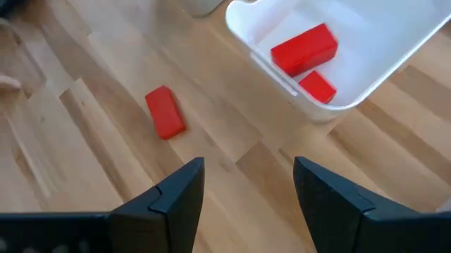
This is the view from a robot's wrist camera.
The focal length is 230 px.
The red block at (304,52) — how far ahead of the fingertips along the approach axis?
Options: 33 millimetres | 151 millimetres | 16 millimetres | 71 millimetres
151 millimetres
The small red cube at (315,84) — left of the gripper or not?
Options: No | Yes
No
Robot, how far forward along the gripper's axis is the small red cube at (315,84) from your fingertips?
Options: 39 millimetres | 72 millimetres | 21 millimetres | 131 millimetres
131 millimetres
Find the left/right offset of the red block at (304,52) relative to the tips of the gripper.
Options: 66 millimetres to the left | 66 millimetres to the right
66 millimetres to the right
